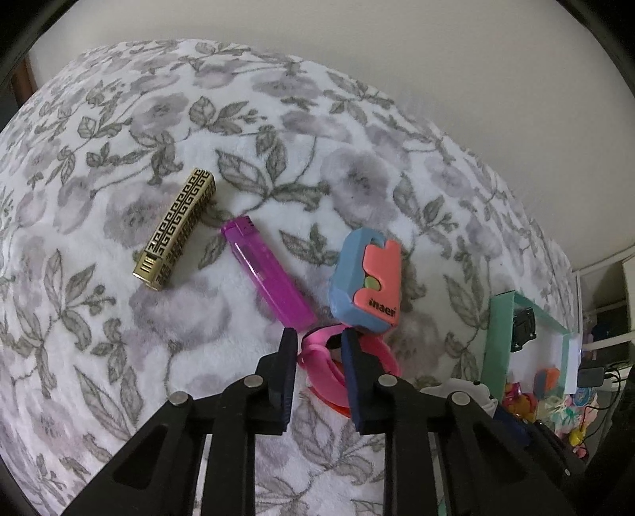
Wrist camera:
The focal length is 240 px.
(1) The point at (366,143) is how far from the camera?
Solution: 20.7 cm
(2) Is the point at (137,317) farther from the camera than the point at (182,86), or is it the other way around?
Solution: the point at (182,86)
(3) Looking at this photo, what's the depth of the point at (151,338)?
Solution: 11.7 cm
